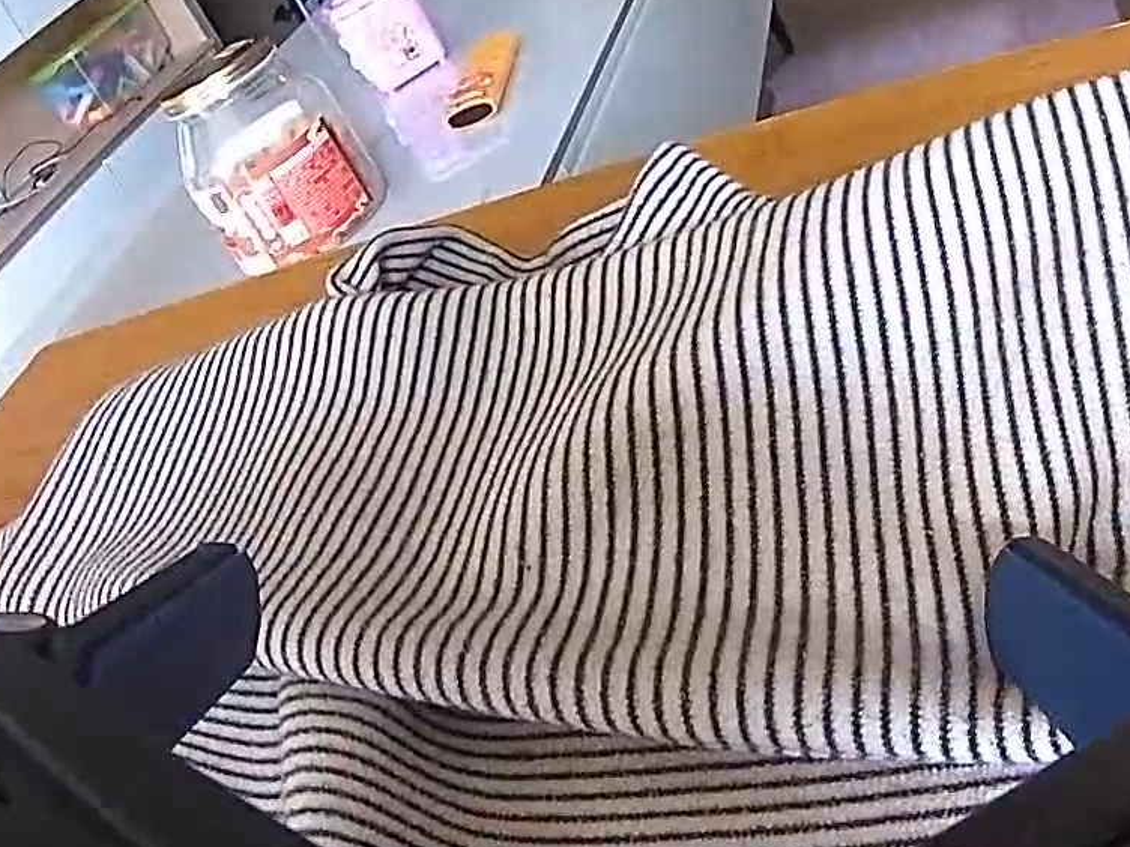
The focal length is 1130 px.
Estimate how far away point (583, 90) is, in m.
0.772
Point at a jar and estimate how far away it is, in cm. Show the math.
Position in the image: (275, 168)
Edge pixels: (195, 203), (339, 107)
Span in pixels = sqrt((339 - 195)^2 + (203 - 107)^2) = 173 px
Physical span: about 11.6 cm
Depth = focal length * physical span / span in pixels = 1130 * 11.6 / 173 = 75.8 cm
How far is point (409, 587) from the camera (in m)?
0.186
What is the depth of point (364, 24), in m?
0.945
